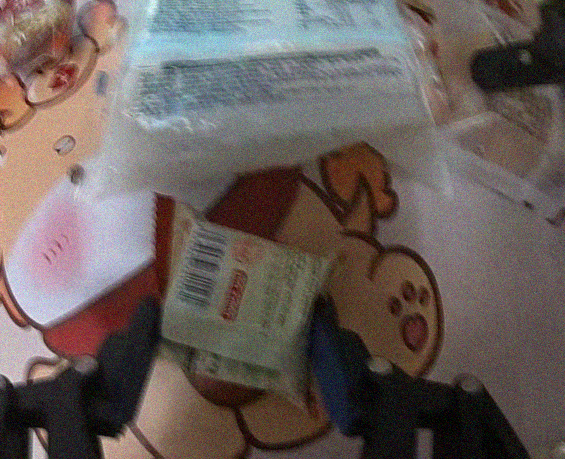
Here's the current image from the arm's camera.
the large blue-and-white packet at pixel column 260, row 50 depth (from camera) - 11.1 cm.
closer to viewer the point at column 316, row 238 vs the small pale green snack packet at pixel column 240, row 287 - The small pale green snack packet at pixel column 240, row 287.
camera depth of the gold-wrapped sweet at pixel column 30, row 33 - 10.5 cm.
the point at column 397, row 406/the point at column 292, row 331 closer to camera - The point at column 397, row 406.
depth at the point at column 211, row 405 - 11.6 cm.
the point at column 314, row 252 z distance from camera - 13.1 cm.
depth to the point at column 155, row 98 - 10.6 cm.
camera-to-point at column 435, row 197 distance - 14.3 cm.
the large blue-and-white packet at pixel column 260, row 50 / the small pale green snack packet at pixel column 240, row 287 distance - 8.9 cm.
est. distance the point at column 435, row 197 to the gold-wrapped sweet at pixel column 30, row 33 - 22.2 cm.
